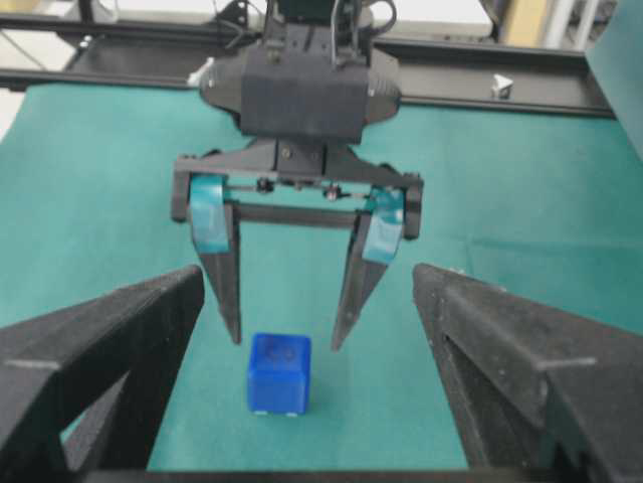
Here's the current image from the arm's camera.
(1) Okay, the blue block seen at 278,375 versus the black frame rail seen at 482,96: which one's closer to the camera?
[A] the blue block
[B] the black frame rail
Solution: [A]
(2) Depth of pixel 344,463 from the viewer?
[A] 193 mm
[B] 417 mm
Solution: [B]
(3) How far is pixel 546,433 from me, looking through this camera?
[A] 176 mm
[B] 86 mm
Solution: [B]
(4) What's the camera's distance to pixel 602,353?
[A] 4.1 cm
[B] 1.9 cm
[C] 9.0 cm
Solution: [C]
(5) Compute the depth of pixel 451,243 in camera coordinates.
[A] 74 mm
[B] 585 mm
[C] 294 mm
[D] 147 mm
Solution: [B]
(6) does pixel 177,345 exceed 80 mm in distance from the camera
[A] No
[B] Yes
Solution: [B]
